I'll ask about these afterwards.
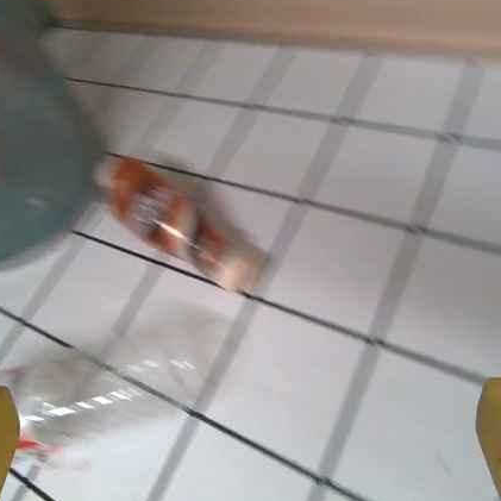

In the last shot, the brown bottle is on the left.
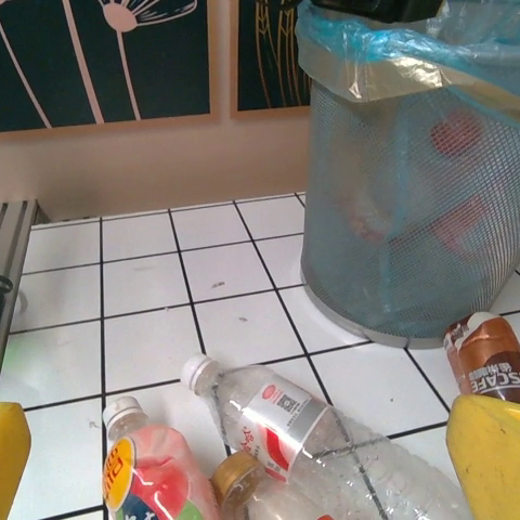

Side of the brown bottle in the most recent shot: right.
